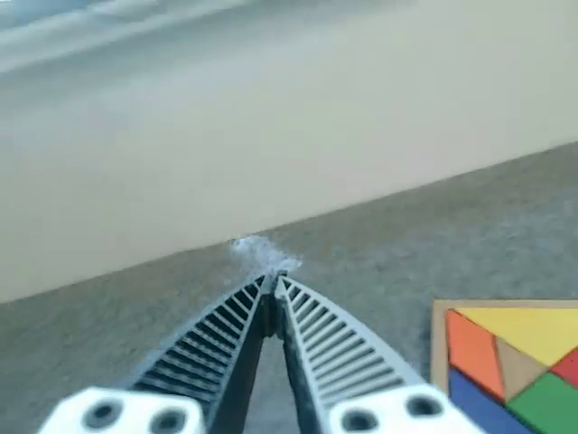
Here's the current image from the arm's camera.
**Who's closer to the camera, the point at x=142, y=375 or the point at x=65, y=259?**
the point at x=142, y=375

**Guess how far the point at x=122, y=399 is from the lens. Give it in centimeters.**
7.4 cm

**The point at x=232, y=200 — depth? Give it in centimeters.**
58.0 cm

